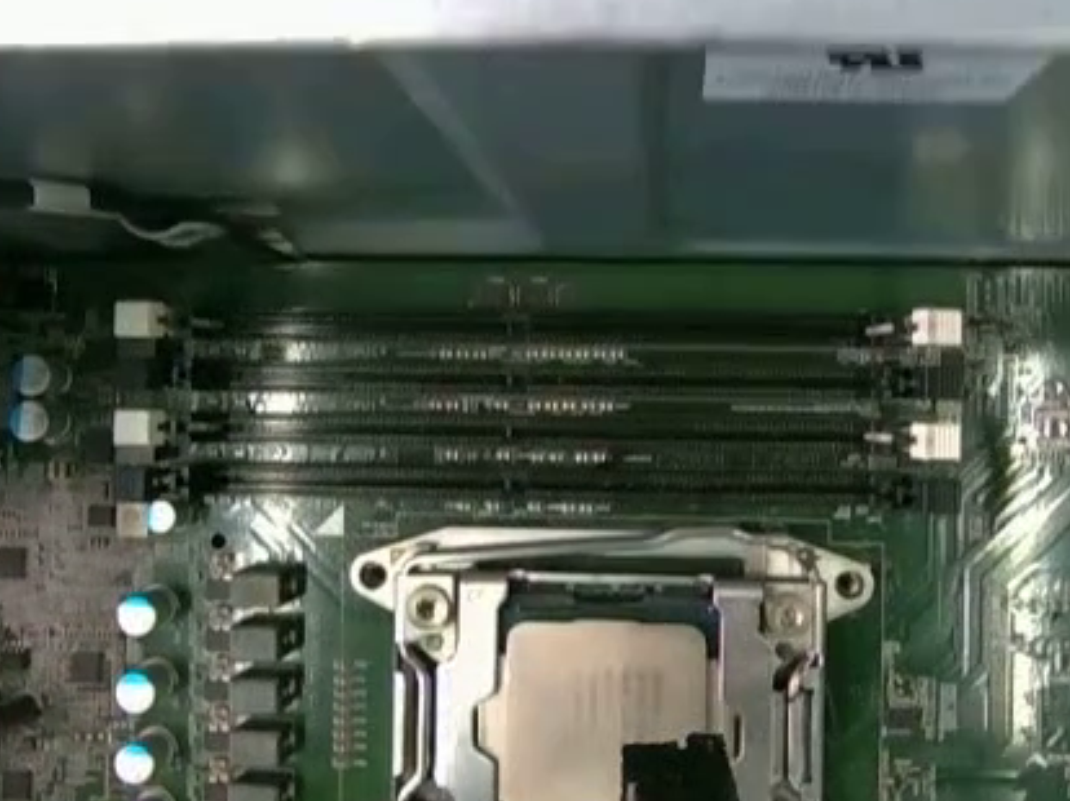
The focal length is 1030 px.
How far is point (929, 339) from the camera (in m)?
0.184
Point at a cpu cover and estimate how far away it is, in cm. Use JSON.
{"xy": [445, 722], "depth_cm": 19.7}
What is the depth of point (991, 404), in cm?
20.1
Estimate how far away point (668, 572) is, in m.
0.199
